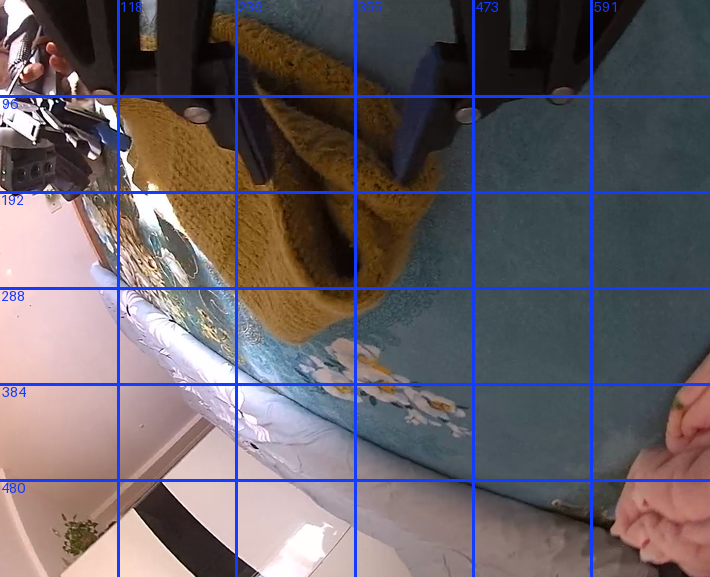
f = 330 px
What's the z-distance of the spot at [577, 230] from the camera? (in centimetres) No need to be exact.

14 cm

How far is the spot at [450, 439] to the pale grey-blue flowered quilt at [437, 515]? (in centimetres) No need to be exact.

19 cm

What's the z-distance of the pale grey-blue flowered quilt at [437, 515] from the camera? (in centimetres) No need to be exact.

42 cm

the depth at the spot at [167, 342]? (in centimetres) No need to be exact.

68 cm

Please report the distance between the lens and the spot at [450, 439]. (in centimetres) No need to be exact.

36 cm

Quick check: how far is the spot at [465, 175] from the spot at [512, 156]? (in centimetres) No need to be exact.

3 cm

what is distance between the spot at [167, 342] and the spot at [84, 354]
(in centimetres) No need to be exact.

228 cm

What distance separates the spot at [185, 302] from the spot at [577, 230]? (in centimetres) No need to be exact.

62 cm

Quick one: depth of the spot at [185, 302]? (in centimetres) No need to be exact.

57 cm

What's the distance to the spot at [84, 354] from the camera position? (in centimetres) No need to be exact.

200 cm

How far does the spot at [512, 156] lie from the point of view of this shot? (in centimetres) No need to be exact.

14 cm

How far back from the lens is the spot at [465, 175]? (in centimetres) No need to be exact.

16 cm

